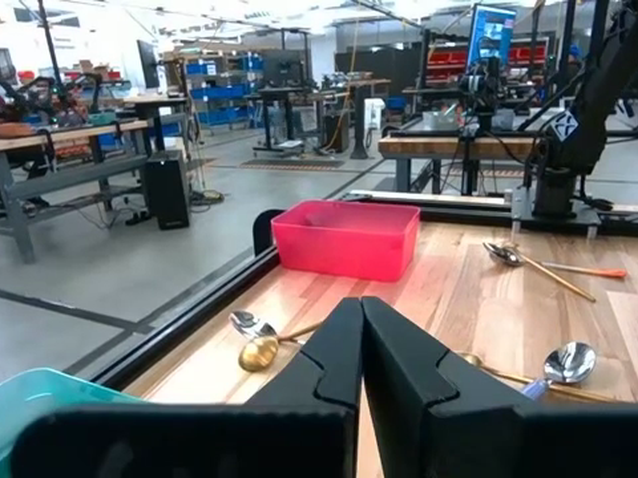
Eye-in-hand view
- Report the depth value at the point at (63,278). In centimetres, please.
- Depth: 280.0 cm.
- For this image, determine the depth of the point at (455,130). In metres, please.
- About 1.825 m.
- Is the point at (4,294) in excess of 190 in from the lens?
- No
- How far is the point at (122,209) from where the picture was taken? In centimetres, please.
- Estimated at 405.8 cm.
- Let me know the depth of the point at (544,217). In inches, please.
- I'd say 26.7 in.
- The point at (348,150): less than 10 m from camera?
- Yes
